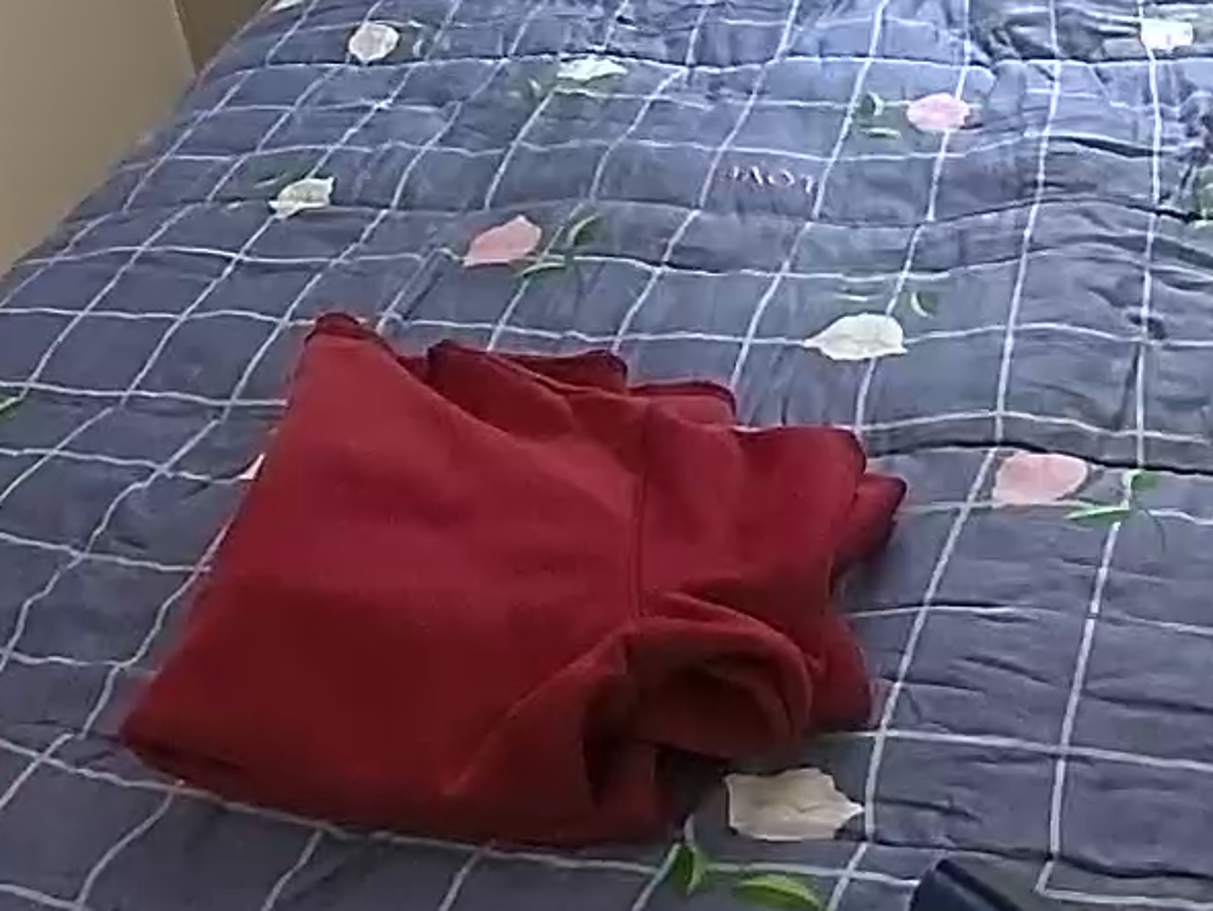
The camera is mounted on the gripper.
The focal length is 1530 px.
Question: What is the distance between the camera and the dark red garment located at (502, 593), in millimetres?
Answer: 572 millimetres

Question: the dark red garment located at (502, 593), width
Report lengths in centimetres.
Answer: 24.1 centimetres

